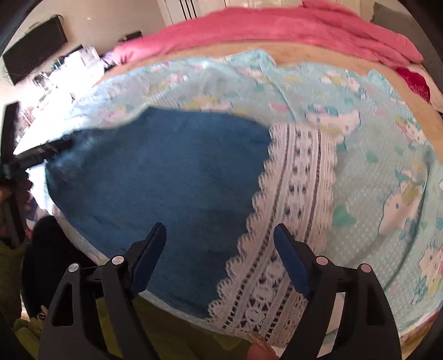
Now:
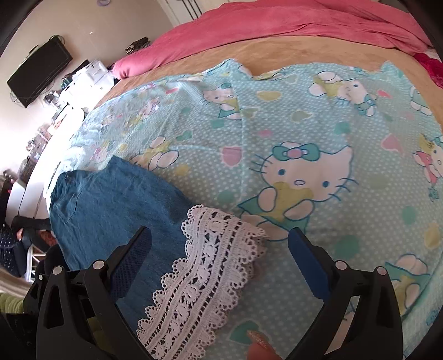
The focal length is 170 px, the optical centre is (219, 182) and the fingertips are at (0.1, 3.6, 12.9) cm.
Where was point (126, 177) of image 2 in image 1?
[172, 120]
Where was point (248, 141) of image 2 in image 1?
[290, 100]
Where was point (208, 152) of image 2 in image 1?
[259, 105]
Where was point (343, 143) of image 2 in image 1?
[351, 108]
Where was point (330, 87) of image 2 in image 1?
[334, 79]
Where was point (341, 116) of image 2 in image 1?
[346, 95]
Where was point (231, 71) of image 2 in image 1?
[261, 58]
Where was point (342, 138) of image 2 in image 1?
[350, 106]
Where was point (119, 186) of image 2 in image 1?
[162, 129]
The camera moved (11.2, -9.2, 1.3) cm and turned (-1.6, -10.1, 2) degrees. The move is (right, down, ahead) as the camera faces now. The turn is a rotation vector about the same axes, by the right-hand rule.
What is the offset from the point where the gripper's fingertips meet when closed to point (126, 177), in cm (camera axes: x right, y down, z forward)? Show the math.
Match in image 1: (172, 120)
Lens distortion: too large to triangulate
Depth by eye ≈ 23.1 cm
Right of the camera ≈ -14.2 cm
Down from the camera ≈ -0.7 cm
From the fingertips = (right, down, depth) − fingertips = (-14.2, -0.7, 23.1) − (0.1, 3.6, 12.9) = (-14.3, -4.3, 10.2) cm
Between the fingers? no
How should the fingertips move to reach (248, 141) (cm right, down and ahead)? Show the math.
Match in image 1: (290, 100)
Lens distortion: too large to triangulate
Depth by eye ≈ 19.3 cm
Right of the camera ≈ 3.4 cm
Down from the camera ≈ -4.8 cm
From the fingertips = (right, down, depth) − fingertips = (3.4, -4.8, 19.3) − (0.1, 3.6, 12.9) = (3.3, -8.4, 6.4) cm
Between the fingers? no
